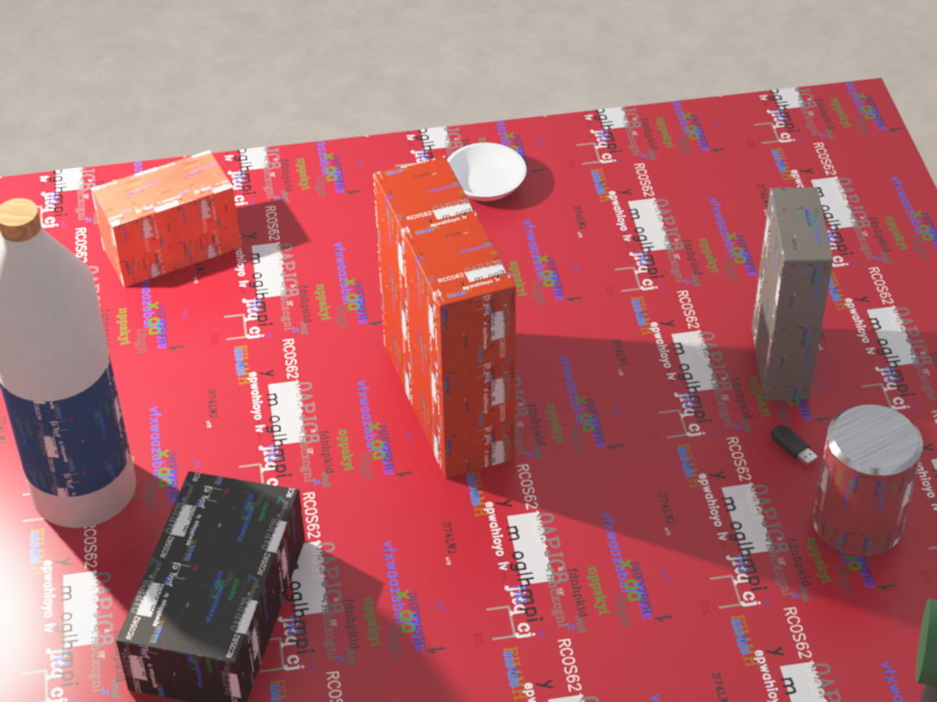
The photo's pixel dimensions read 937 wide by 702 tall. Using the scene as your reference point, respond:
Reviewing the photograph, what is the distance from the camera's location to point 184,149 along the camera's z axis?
133.55 inches

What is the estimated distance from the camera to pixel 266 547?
4.914ft

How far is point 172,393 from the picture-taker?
1701 mm

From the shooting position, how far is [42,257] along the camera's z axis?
141.8cm

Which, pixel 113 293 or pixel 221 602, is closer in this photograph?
pixel 221 602

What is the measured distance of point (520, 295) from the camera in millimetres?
1780

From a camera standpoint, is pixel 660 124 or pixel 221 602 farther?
pixel 660 124

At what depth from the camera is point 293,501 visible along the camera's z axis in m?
1.53

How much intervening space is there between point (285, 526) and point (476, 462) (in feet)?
0.64

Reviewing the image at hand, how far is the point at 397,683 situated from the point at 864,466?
0.40 meters

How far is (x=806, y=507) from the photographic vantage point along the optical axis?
63.09 inches

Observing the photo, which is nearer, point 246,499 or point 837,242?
point 246,499

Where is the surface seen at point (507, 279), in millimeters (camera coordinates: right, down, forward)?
(31, -55, 1500)

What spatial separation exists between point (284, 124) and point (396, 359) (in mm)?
1803

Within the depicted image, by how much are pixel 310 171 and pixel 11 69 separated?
181.9cm

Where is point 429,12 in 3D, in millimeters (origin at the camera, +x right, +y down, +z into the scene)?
(-75, -640, 3659)

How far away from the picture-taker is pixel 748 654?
1.50m

